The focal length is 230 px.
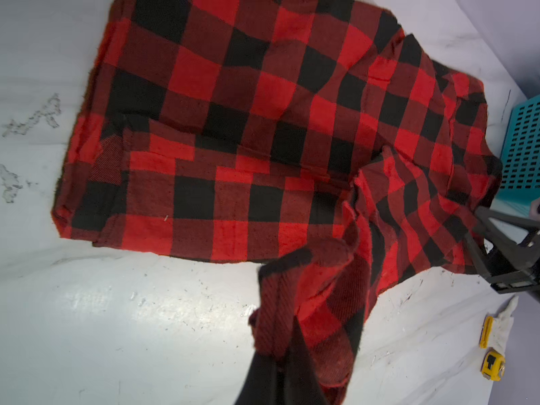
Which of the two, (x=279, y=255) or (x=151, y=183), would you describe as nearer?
(x=151, y=183)

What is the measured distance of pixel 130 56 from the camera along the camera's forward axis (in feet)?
0.669

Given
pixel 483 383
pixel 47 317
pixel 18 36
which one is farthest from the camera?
pixel 483 383

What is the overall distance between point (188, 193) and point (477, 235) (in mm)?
415

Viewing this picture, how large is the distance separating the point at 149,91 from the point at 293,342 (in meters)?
0.227

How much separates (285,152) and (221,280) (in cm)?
15.6

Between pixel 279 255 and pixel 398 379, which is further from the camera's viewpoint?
pixel 398 379

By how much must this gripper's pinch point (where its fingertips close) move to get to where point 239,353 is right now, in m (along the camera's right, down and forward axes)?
(-0.040, 0.120, 0.184)

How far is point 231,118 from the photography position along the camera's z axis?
0.772ft

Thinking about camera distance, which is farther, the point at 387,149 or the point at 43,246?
the point at 387,149

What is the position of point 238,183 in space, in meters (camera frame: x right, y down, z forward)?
(-0.033, -0.020, 0.251)

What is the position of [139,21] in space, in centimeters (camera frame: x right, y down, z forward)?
(-11.4, -14.8, 20.4)

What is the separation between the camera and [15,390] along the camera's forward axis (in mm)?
207

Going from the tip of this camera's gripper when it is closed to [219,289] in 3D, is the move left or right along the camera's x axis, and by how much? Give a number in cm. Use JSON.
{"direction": "left", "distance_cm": 6.2}

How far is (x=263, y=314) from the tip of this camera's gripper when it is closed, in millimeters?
24

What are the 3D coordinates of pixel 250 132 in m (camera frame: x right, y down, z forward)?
(-0.020, -0.070, 0.243)

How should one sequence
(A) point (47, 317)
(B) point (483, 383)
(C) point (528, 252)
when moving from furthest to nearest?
(B) point (483, 383)
(C) point (528, 252)
(A) point (47, 317)

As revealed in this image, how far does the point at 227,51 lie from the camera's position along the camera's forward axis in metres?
0.232

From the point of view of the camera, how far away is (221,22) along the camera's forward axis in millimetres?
228

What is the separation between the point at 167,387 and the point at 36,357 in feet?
0.384

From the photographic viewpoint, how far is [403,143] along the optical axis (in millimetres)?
335

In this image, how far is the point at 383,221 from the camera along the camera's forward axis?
0.299 m

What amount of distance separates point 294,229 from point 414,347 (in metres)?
0.340

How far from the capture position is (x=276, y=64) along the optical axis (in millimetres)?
232

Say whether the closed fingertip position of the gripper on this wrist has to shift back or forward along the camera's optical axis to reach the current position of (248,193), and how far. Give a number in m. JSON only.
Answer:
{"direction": "forward", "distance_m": 0.163}

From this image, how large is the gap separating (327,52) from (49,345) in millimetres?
373

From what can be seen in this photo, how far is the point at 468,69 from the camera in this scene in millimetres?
388
